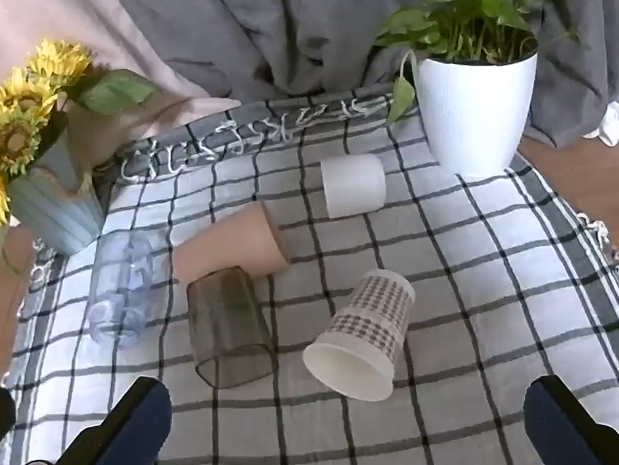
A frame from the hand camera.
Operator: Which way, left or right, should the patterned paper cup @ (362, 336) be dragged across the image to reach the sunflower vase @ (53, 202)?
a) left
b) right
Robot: a) left
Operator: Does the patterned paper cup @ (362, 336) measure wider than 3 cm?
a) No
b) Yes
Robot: b) Yes
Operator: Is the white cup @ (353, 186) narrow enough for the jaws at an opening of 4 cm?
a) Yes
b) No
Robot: b) No
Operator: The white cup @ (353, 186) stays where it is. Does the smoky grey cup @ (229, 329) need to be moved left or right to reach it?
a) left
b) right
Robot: b) right
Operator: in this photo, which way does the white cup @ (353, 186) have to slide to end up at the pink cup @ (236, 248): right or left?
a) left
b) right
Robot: a) left
